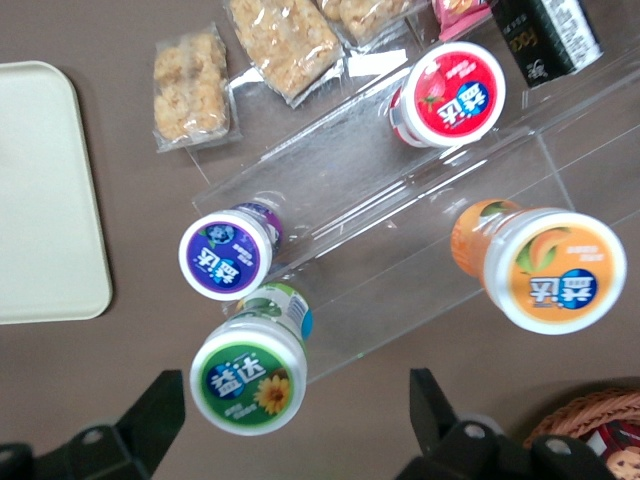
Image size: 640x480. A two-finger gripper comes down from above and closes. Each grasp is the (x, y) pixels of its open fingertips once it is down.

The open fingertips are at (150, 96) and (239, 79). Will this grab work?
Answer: Yes

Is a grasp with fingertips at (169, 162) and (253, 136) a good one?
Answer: No

